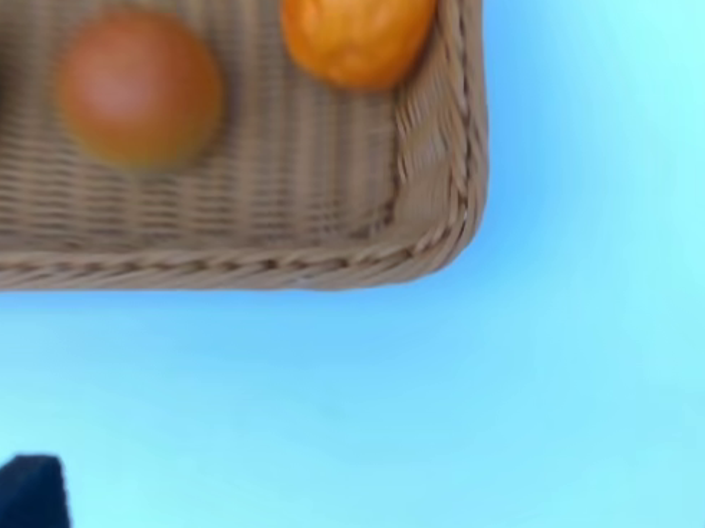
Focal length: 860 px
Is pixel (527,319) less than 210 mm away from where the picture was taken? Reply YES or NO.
NO
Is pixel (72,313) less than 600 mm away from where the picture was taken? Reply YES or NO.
YES
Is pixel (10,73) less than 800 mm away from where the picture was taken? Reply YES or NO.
YES
